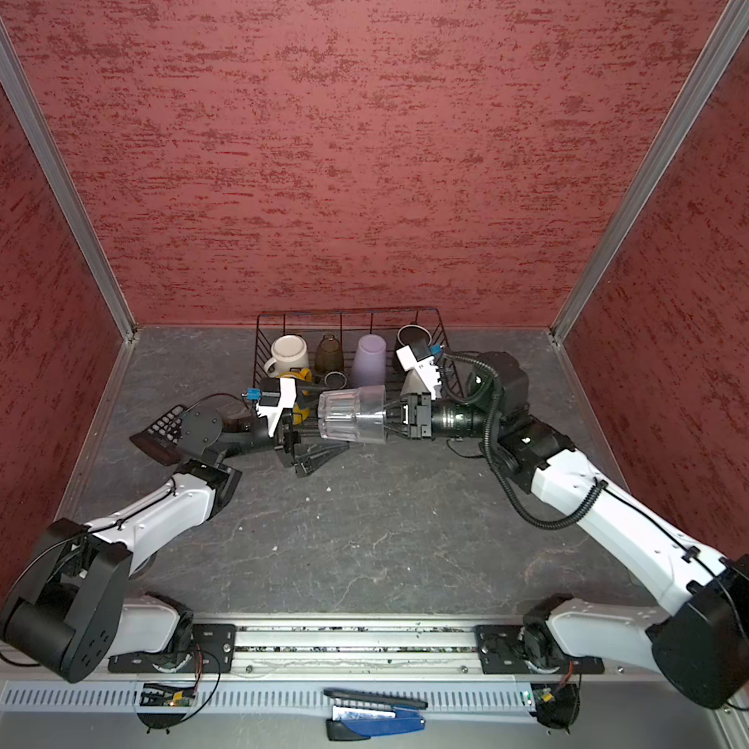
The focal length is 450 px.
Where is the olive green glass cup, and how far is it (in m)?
(329, 354), 1.054 m
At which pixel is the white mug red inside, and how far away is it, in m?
(288, 352), 1.046 m
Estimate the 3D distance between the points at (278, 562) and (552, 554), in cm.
52.3
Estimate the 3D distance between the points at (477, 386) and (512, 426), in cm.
7.3
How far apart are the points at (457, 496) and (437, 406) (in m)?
0.38
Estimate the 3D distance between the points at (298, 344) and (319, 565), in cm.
48.2
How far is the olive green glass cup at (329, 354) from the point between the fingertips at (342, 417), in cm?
39.6
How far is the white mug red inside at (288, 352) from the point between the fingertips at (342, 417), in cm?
40.4
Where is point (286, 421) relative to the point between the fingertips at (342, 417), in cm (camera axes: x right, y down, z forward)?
-8.4, 0.5, -1.0
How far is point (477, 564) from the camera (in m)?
0.85
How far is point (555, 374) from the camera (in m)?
1.17
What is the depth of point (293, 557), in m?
0.85
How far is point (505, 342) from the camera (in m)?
1.23
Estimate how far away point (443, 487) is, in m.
0.95
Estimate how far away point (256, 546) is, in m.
0.86
